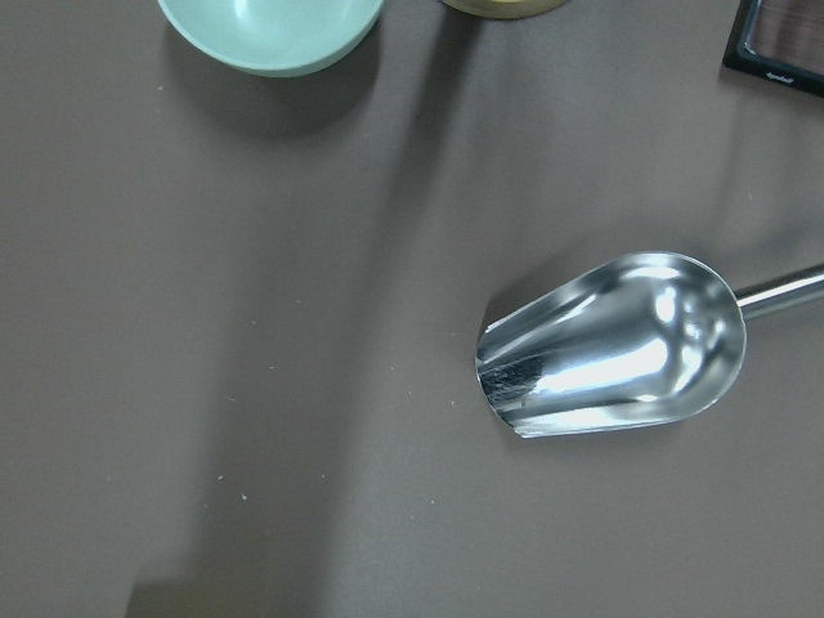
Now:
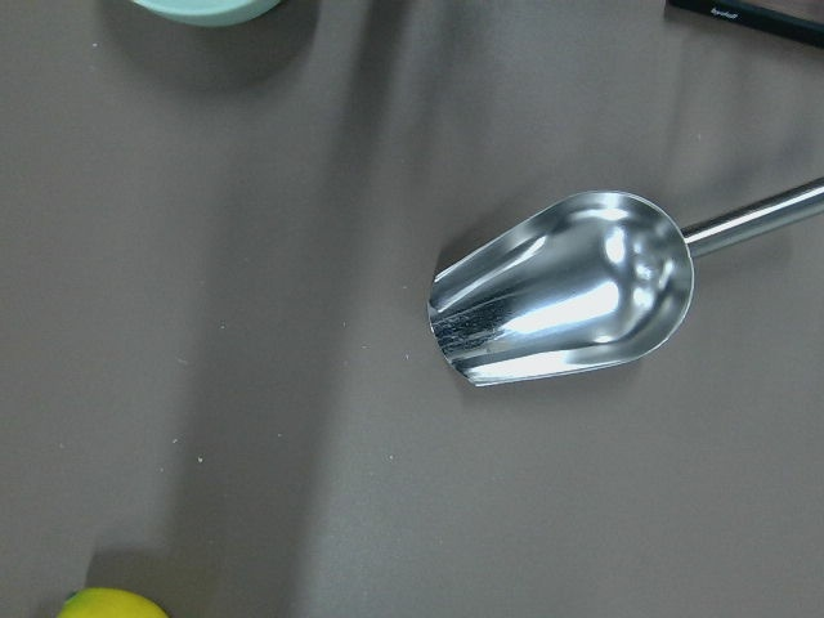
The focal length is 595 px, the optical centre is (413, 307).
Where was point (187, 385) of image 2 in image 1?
[234, 423]
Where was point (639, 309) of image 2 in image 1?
[687, 368]
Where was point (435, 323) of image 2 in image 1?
[482, 373]
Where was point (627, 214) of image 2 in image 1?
[679, 274]
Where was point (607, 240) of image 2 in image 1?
[657, 298]
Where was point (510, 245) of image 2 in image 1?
[560, 300]
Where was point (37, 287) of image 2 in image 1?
[93, 321]
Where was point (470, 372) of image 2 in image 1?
[515, 422]
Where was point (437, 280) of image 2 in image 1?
[486, 331]
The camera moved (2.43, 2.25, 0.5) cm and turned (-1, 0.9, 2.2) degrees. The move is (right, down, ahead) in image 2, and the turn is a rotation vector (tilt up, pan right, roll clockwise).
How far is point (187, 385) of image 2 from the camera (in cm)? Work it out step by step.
Same point in image 1: (234, 423)
Lens distortion: small
With the camera's turn undone = (234, 423) rotated by (1, -0.9, -2.2) degrees = (229, 420)
Disparity in x = 229 − 187 = 42 px
Pixels from centre = 229 − 413 = -184 px
Depth = (focal length × move right − pixels from centre × move ahead) ÷ disparity = (595 × 2.43 − (-184) × 0.5) ÷ 42 = (1445.85 − (-92)) ÷ 42 = 1537.85 ÷ 42 = 36.6 cm
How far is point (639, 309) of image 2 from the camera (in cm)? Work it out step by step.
Same point in image 1: (687, 368)
Lens distortion: small
With the camera's turn undone = (687, 368) rotated by (1, -0.9, -2.2) degrees = (677, 347)
Disparity in x = 677 − 639 = 38 px
Pixels from centre = 677 − 413 = 264 px
Depth = (focal length × move right − pixels from centre × move ahead) ÷ disparity = (595 × 2.43 − 264 × 0.5) ÷ 38 = (1445.85 − 132) ÷ 38 = 1313.85 ÷ 38 = 34.6 cm
